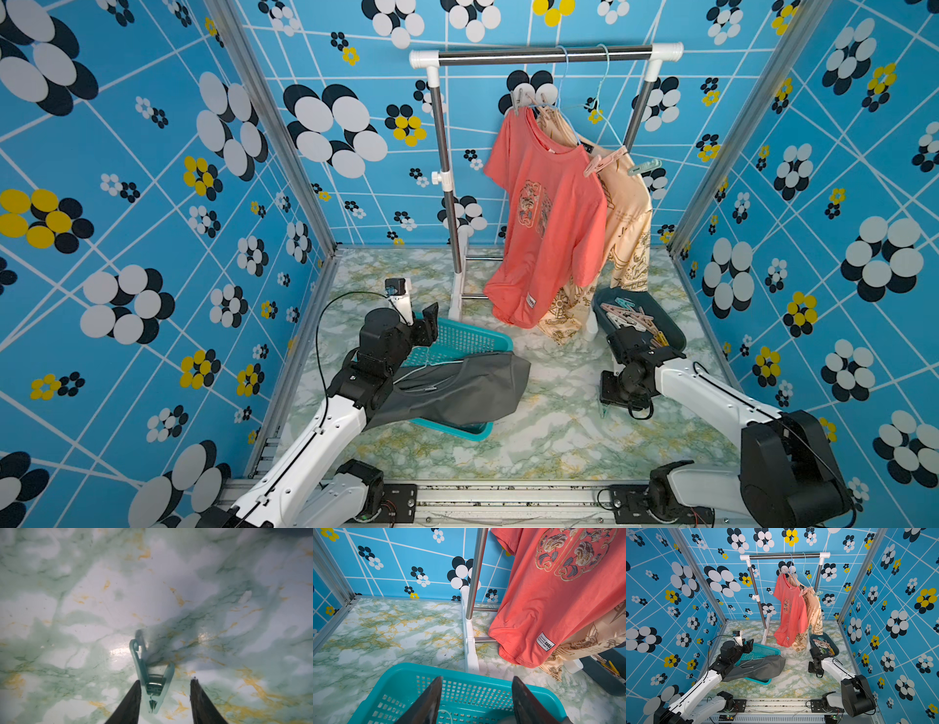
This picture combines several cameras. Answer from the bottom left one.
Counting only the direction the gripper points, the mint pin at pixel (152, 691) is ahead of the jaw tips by 8 millimeters.
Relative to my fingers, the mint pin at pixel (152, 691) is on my left.
